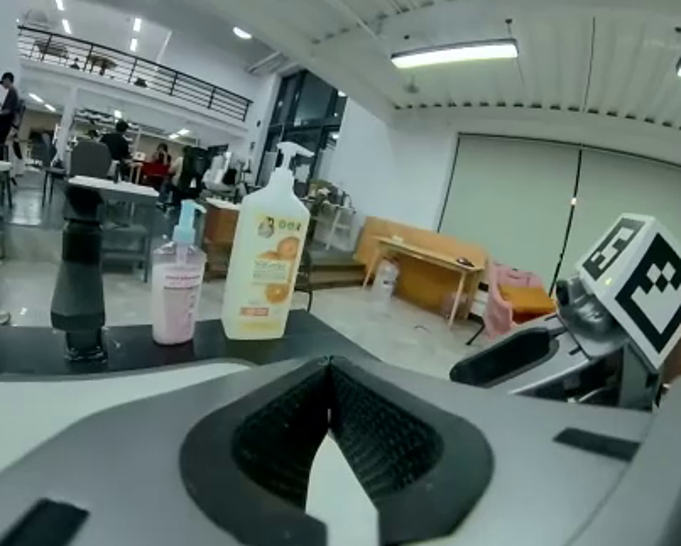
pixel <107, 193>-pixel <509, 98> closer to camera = pixel <107, 193>
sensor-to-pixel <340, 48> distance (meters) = 2.22
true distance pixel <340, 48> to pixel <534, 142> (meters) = 2.83
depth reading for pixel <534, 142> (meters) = 2.73
